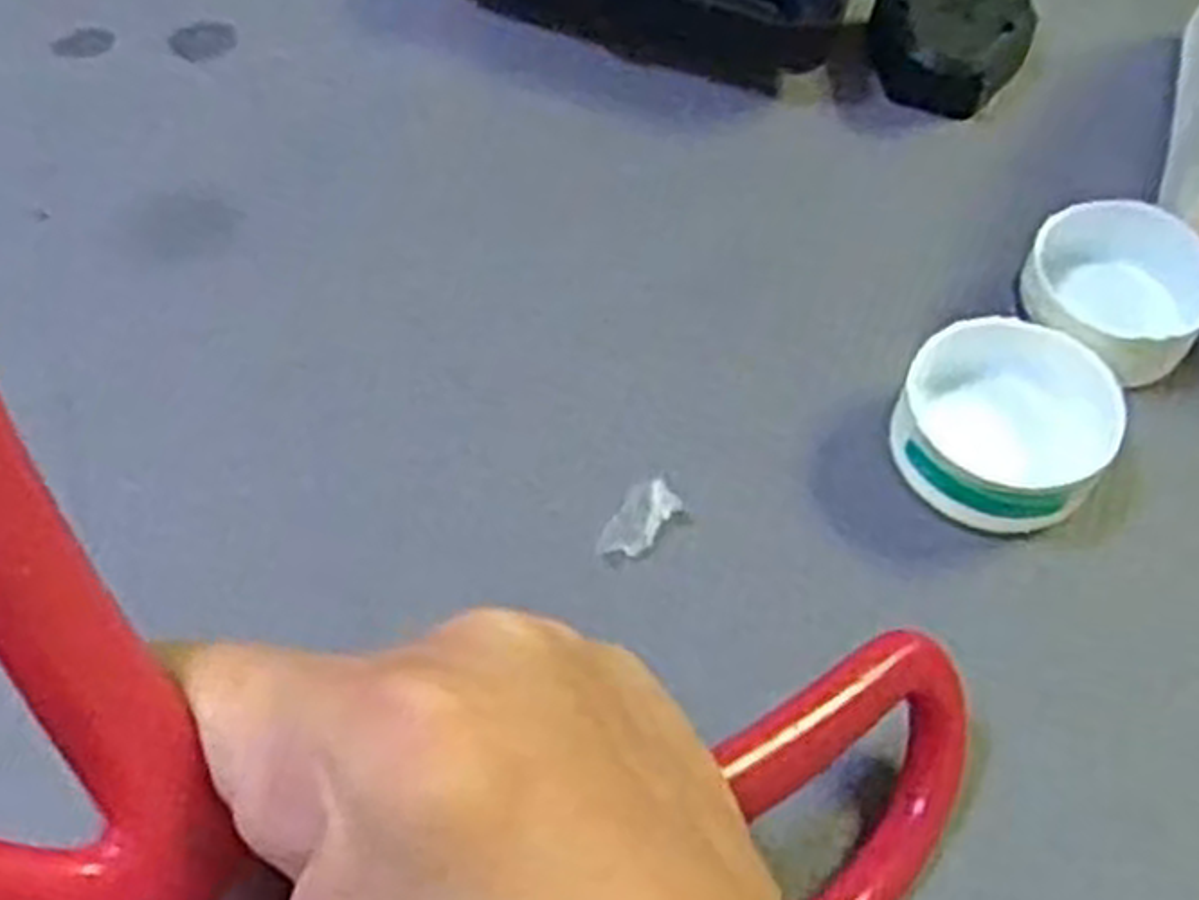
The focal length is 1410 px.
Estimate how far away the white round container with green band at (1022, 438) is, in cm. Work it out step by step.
Opposite edges: (888, 424), (1128, 424)
Real size ~ 4.9 cm
Size in the image = 1128 - 888 = 240 px
Distance from the camera = focal length * real size / size in the image = 1410 * 4.9 / 240 = 28.8 cm
